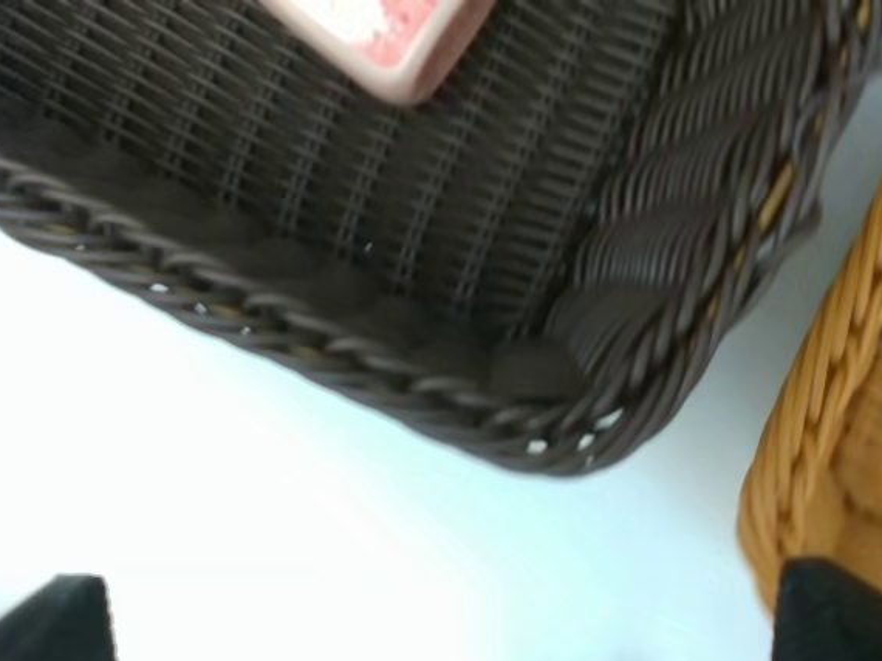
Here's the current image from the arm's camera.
> What is the projected distance from the fingertips to the pink bottle @ (399,47) along the approach direction, in millimetres? Reply in plain English.
About 173 mm along the axis.
> What translation, sideways and vertical only, points the jaws at the pink bottle @ (399,47), in millimetres? Reply in plain English.
You'd go 1 mm left and 56 mm up.
